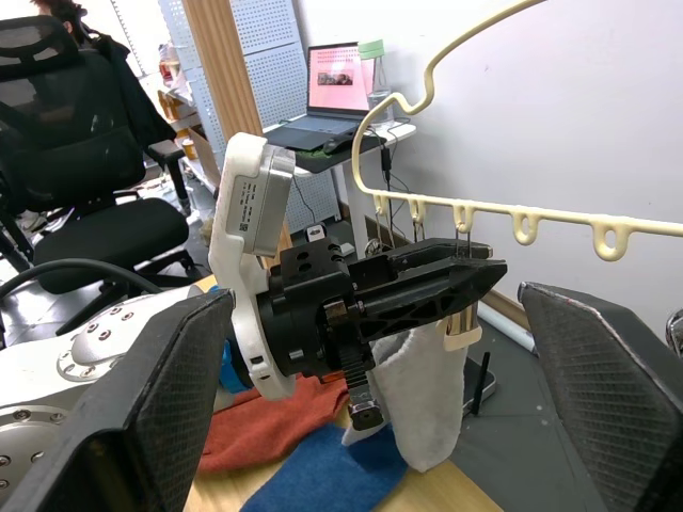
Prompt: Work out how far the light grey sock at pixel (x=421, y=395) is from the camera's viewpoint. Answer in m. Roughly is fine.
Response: Along the camera's viewing axis, the light grey sock at pixel (x=421, y=395) is 0.32 meters out.

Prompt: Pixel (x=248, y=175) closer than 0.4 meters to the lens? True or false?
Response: true

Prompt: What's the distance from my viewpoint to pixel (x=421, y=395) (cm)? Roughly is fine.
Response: From the lens, pixel (x=421, y=395) is about 32 centimeters away.

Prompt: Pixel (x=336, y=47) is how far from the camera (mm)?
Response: Measured from the camera, pixel (x=336, y=47) is 1336 millimeters away.

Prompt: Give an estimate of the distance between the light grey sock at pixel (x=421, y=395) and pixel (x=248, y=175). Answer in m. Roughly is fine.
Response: distance from the light grey sock at pixel (x=421, y=395) to pixel (x=248, y=175) is roughly 0.23 meters

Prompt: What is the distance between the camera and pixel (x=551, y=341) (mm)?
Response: Pixel (x=551, y=341) lies at roughly 92 millimeters from the camera.

